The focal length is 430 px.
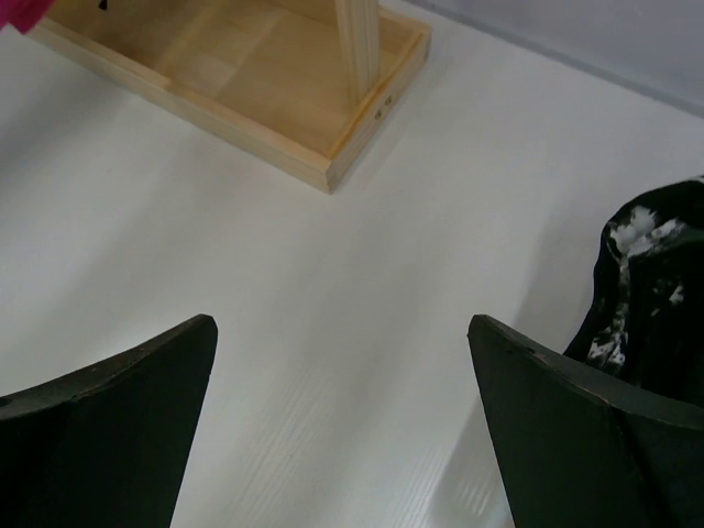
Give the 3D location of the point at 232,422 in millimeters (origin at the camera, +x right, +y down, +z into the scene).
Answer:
(-116, 151, 418)

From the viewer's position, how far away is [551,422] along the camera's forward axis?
92 millimetres

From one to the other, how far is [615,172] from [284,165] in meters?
0.39

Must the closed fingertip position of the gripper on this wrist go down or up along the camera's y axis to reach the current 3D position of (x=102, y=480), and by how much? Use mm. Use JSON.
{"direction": "down", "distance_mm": 21}

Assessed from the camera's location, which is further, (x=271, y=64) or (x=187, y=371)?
(x=271, y=64)

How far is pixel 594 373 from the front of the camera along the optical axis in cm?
9.6

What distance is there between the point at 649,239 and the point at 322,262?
298 mm

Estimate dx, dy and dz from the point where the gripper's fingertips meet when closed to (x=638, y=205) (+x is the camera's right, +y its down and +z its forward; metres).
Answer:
(0.219, -0.067, 0.171)

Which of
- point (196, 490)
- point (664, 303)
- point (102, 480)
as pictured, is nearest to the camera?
point (102, 480)

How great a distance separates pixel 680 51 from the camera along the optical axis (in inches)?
19.71

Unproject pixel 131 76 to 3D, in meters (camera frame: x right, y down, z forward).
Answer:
(-0.274, -0.238, 0.530)

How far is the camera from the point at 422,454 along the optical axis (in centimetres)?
40.1

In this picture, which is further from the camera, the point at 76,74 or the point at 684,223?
the point at 76,74

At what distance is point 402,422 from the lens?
1.349 ft

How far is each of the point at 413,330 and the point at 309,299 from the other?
0.11m

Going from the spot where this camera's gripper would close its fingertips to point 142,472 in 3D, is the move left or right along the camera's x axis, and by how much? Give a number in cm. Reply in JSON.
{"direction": "left", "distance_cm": 4.4}

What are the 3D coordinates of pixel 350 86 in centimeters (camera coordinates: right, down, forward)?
(-0.2, -19.9, 47.2)

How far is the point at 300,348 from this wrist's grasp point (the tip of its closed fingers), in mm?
302

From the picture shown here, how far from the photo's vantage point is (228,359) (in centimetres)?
44.0

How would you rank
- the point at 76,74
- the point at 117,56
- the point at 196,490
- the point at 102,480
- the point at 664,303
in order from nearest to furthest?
the point at 102,480 → the point at 664,303 → the point at 196,490 → the point at 117,56 → the point at 76,74

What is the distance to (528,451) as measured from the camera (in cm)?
10.3

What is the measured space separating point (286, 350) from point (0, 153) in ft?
1.51

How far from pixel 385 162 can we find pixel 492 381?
418 mm

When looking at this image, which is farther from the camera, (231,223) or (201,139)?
(201,139)

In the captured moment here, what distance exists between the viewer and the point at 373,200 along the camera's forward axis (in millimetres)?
498

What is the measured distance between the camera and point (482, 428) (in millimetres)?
406
